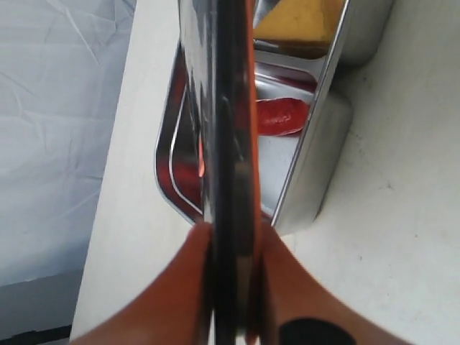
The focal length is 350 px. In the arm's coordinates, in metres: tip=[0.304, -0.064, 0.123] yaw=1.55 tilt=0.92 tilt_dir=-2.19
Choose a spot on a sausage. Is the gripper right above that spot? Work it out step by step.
Sausage: at (282, 117)
Going straight down, the gripper lands at: (400, 227)
Offset right in the picture ≈ -0.070 m
Offset up in the picture ≈ 0.074 m
Picture right, in the arm's axes = (cos(yaw), sin(yaw)) = (cos(1.55), sin(1.55)) = (0.021, 1.000)
Picture up, in the arm's axes = (-sin(yaw), cos(yaw)) = (-1.000, 0.021)
Move = offset right × picture right + offset up × picture up = -0.070 × (0.021, 1.000) + 0.074 × (-1.000, 0.021) = (-0.075, -0.068) m
Target = tip + move = (0.304, -0.064) + (-0.075, -0.068) = (0.229, -0.132) m
Distance to move = √((-0.075)² + (-0.068)²) = 0.101 m
Lined up (within 0.02 m)? 0.101 ≥ 0.02, so no
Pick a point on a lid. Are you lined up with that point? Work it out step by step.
Lid: at (230, 108)
Going straight down, the gripper lands at: (400, 227)
Offset right in the picture ≈ 0.035 m, ignoring height (the point only appears left of the landing spot because of the viewpoint)
Offset up in the picture ≈ 0.037 m
Picture right, in the arm's axes = (cos(yaw), sin(yaw)) = (cos(1.55), sin(1.55)) = (0.021, 1.000)
Picture up, in the arm's axes = (-sin(yaw), cos(yaw)) = (-1.000, 0.021)
Move = offset right × picture right + offset up × picture up = 0.035 × (0.021, 1.000) + 0.037 × (-1.000, 0.021) = (-0.036, 0.036) m
Target = tip + move = (0.304, -0.064) + (-0.036, 0.036) = (0.268, -0.028) m
Distance to move = √((-0.036)² + 0.036²) = 0.051 m
Lined up (within 0.02 m)? 0.051 ≥ 0.02, so no
